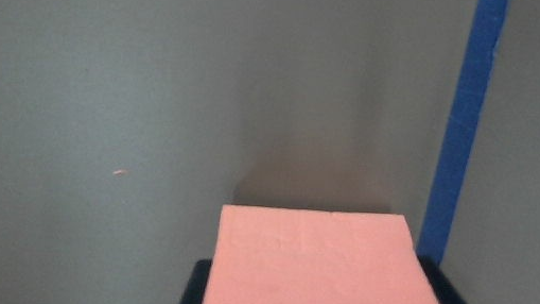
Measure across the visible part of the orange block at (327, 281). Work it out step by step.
Real span ≈ 5.5 cm
Opposite edges: (209, 281), (428, 281)
Span in pixels = 428 - 209 = 219 px
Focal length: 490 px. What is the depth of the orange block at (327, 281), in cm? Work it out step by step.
Depth = focal length · real span / span in pixels = 490 · 5.5 / 219 = 12.3 cm
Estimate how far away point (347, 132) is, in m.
0.164
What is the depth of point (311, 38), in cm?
15.7
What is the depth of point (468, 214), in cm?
16.9
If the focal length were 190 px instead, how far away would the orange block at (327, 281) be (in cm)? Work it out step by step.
Depth = focal length · real span / span in pixels = 190 · 5.5 / 219 = 4.8 cm
